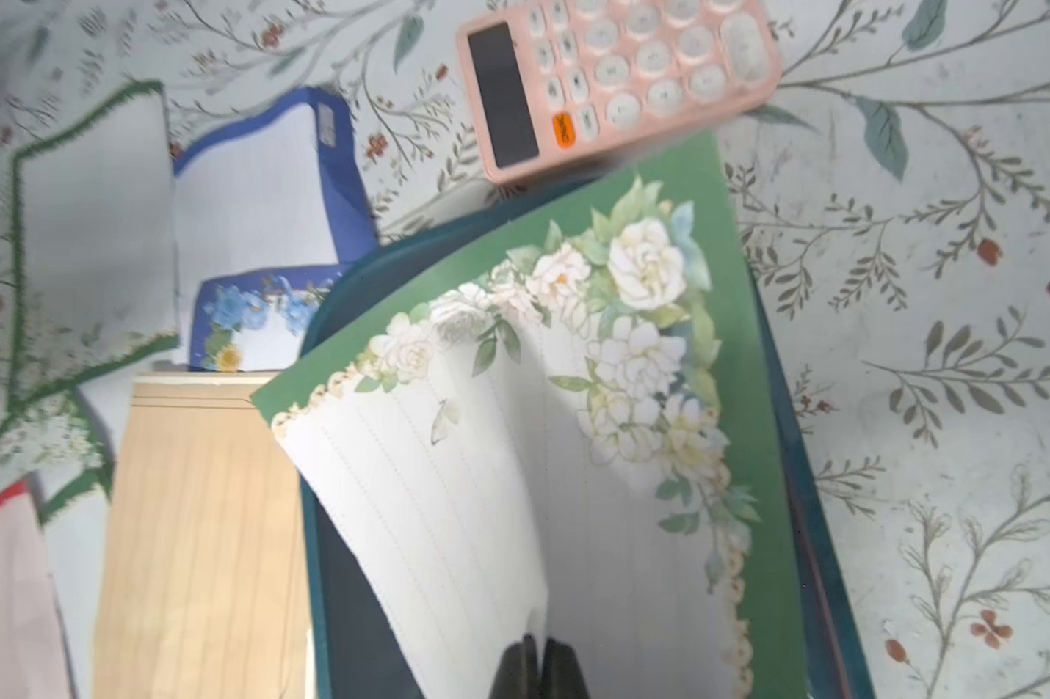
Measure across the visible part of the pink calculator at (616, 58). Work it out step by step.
Real span ≈ 13.9 cm
Edge pixels: (471, 103), (764, 14)
Apparent span = sqrt((764 - 471)^2 + (103 - 14)^2) = 306 px
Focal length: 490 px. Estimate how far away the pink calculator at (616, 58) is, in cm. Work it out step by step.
Distance = focal length * real span / apparent span = 490 * 13.9 / 306 = 22.3 cm
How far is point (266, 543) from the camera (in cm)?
24.0
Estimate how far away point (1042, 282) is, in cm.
19.4
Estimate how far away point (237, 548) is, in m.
0.24
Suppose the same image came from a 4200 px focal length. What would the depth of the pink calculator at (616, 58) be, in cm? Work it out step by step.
Distance = focal length * real span / apparent span = 4200 * 13.9 / 306 = 190.8 cm
